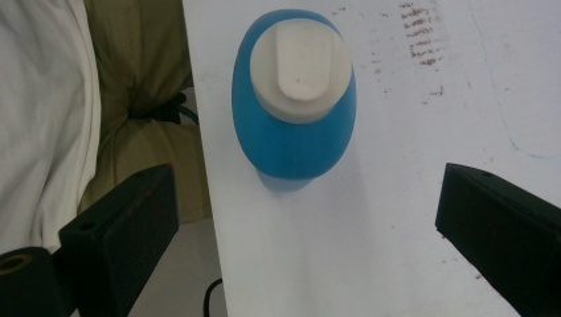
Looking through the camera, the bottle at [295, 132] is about 10.6 centimetres away.
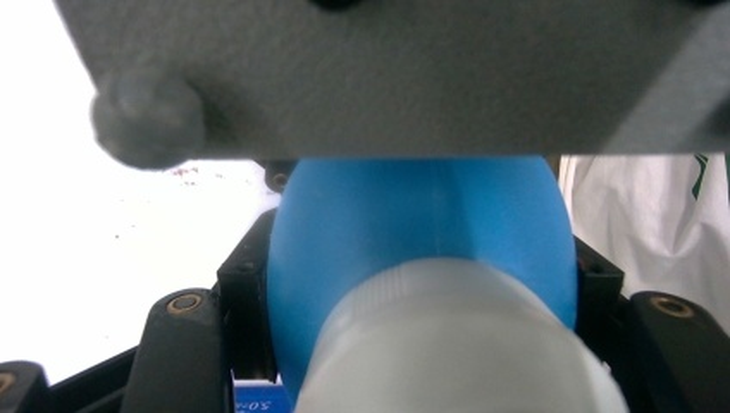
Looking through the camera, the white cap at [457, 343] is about 4.7 centimetres away.
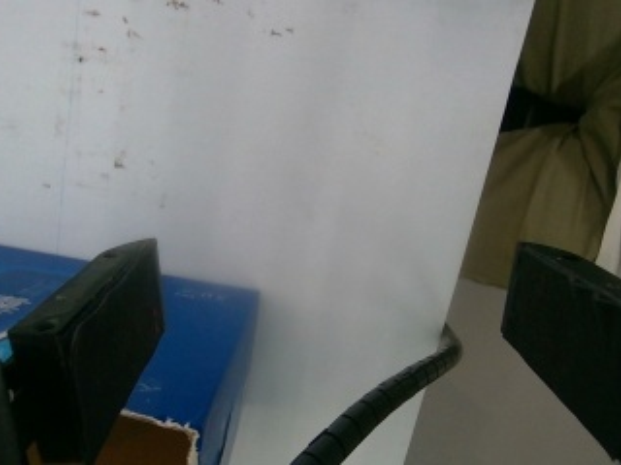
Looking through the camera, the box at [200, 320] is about 25.1 centimetres away.
